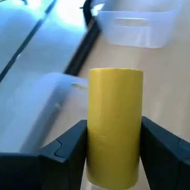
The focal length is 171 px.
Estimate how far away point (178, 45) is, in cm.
31.0
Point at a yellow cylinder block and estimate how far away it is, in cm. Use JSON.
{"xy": [114, 132], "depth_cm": 8.2}
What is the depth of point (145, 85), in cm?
28.6
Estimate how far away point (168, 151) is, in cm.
6.5
